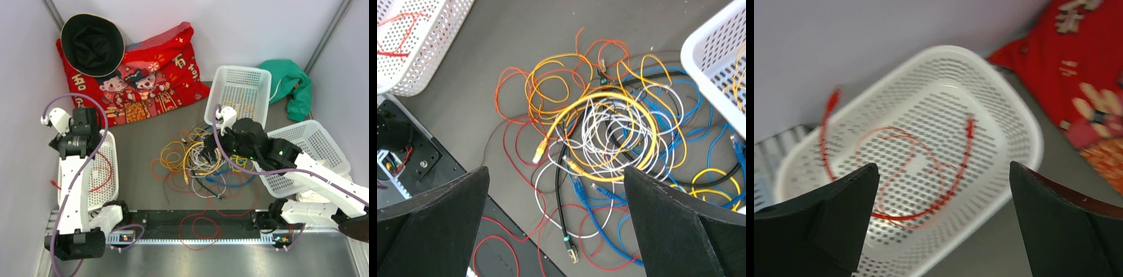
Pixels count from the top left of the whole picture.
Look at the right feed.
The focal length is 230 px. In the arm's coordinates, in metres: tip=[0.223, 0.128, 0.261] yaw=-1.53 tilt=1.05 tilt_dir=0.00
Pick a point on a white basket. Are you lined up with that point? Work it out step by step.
White basket: pixel (1025, 124)
Going straight down, the gripper lands at: (933, 175)
Gap right in the picture ≈ 0.132 m
Gap up in the picture ≈ 0.072 m
Picture right, in the arm's axes = (cos(yaw), sin(yaw)) = (cos(-1.53), sin(-1.53)) = (0.041, -0.999)
Picture up, in the arm's axes = (-sin(yaw), cos(yaw)) = (0.999, 0.041)
Move = gap right · picture right + gap up · picture up = 0.132 · (0.041, -0.999) + 0.072 · (0.999, 0.041) = (0.077, -0.129) m
Target = tip + move = (0.223, 0.128) + (0.077, -0.129) = (0.300, -0.001) m
Distance to move = √(0.077² + (-0.129)²) = 0.150 m
Lined up (within 0.02 m)? 0.150 ≥ 0.02, so no
